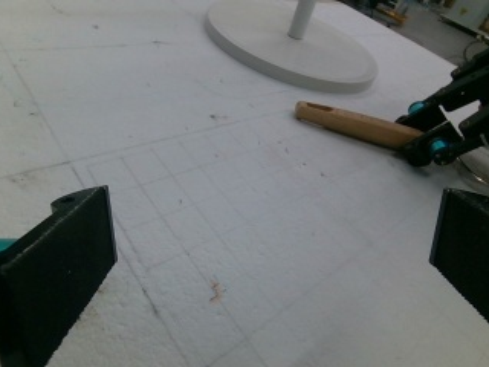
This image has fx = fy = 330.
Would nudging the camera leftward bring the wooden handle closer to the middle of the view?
no

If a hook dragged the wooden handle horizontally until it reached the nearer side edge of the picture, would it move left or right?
right

